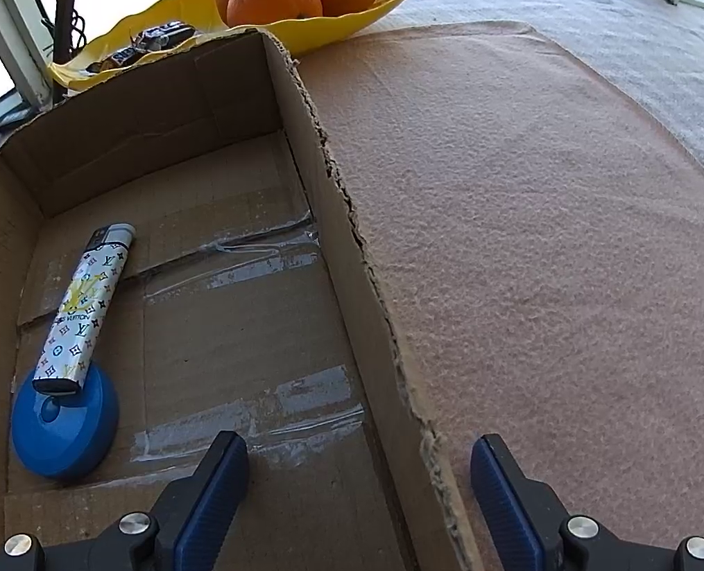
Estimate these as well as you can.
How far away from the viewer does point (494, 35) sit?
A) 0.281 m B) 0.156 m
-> A)
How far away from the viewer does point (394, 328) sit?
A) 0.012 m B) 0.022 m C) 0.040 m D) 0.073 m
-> D)
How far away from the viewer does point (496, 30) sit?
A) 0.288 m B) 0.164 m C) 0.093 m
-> A)
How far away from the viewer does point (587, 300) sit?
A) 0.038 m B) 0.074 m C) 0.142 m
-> C)
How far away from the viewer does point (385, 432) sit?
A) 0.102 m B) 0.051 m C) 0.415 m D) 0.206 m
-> A)
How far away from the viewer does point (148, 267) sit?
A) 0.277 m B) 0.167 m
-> B)
